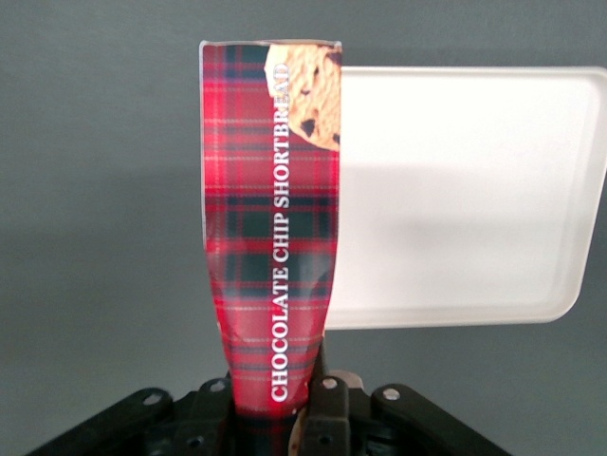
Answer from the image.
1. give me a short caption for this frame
Gripper holding a chocolate chip shortbread package
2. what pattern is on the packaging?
Tartan plaid
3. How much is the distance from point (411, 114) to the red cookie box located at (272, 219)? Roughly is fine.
29 centimetres
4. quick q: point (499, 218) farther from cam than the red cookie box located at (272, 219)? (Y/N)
Y
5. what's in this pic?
A black gripper holds a red tartan chocolate chip shortbread package in front of a white rectangular tray on a plain grey surface.
